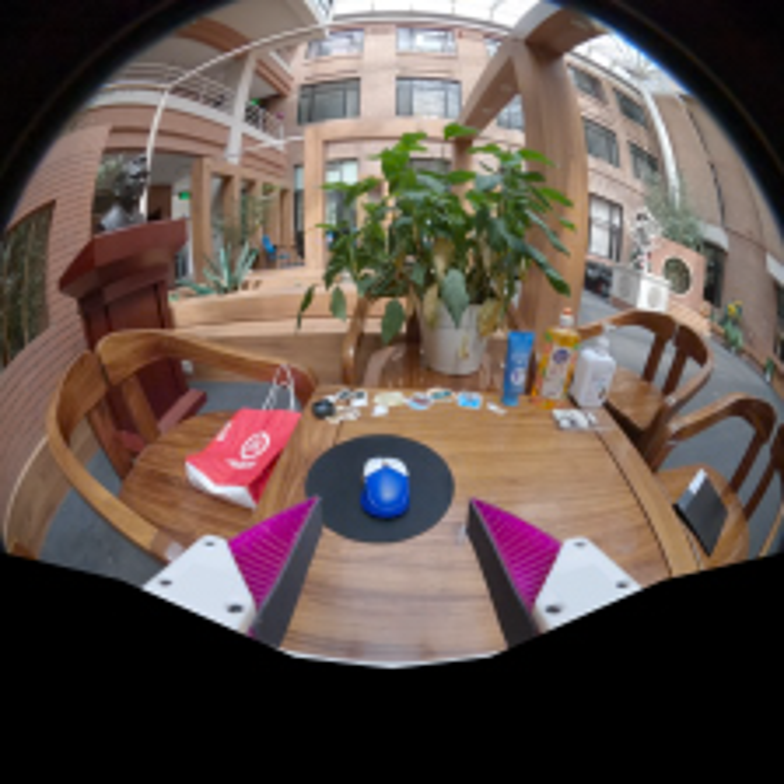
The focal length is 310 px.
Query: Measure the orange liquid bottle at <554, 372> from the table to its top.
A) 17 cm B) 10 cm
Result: A
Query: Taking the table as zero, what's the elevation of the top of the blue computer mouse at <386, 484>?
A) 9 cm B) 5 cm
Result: B
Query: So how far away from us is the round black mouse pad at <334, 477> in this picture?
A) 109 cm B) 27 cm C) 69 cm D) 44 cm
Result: D
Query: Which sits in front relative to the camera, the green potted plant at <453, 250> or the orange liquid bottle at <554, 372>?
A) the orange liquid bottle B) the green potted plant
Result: A
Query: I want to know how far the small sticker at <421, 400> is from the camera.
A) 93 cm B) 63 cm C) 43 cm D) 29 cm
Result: B
